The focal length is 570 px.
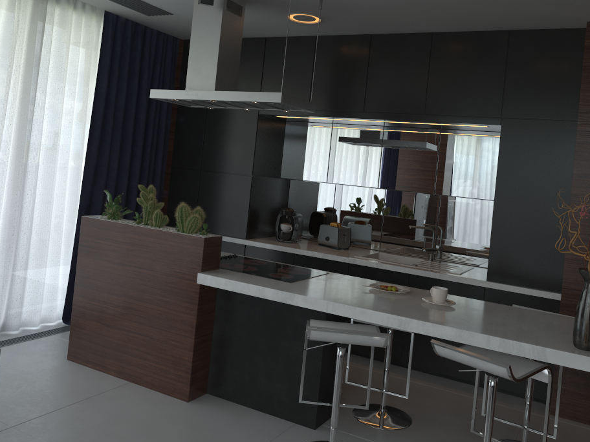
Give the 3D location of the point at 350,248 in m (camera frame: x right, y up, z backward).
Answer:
(0.50, -0.24, -5.15)

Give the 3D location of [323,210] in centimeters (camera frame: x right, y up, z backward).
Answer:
(27, 10, -543)

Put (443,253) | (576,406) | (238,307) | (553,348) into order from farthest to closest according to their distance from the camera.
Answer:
(443,253) → (576,406) → (238,307) → (553,348)

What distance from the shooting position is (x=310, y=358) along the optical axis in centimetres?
325

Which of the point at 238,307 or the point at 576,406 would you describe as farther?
the point at 576,406

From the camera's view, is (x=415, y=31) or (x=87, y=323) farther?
(x=415, y=31)

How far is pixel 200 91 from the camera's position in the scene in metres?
3.64

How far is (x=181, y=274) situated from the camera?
11.3 ft

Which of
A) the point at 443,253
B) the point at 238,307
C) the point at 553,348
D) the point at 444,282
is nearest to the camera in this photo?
the point at 553,348

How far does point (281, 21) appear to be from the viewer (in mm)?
4311

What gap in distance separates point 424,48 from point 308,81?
1.00 m

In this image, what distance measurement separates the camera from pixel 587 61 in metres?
3.57

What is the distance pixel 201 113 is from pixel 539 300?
3250mm

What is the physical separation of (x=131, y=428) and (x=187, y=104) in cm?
215

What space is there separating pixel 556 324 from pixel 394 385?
1.42 meters

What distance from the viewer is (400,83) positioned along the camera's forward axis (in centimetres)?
433

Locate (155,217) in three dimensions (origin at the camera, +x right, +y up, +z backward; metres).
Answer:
(-0.87, 0.02, -3.59)

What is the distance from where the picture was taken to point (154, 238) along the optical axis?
11.7ft

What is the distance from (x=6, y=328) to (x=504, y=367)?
3.58m

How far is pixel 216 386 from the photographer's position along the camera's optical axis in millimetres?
3568

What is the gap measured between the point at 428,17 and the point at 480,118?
82 cm

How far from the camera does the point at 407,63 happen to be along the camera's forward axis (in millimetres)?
4289

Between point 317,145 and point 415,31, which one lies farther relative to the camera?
point 317,145
